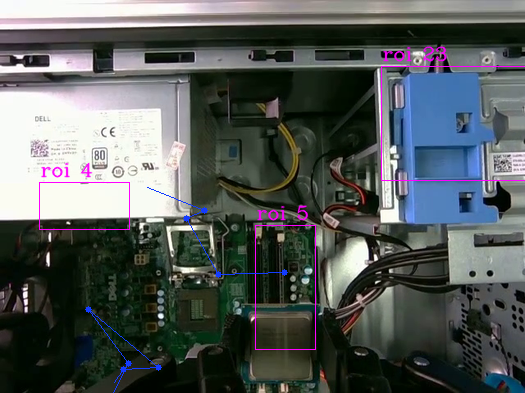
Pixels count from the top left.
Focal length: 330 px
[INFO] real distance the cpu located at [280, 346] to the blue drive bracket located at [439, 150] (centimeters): 13.4
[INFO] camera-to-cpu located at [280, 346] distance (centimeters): 14.9
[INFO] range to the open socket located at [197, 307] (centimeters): 32.0
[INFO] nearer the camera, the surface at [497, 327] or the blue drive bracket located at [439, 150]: blue drive bracket located at [439, 150]
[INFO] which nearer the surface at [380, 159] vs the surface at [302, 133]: surface at [380, 159]
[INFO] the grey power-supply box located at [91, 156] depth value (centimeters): 18.2
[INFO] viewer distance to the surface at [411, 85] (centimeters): 17.3
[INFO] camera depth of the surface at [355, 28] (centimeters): 16.9
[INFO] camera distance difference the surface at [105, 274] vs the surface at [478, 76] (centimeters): 14.0
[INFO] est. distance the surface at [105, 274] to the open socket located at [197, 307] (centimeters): 9.8
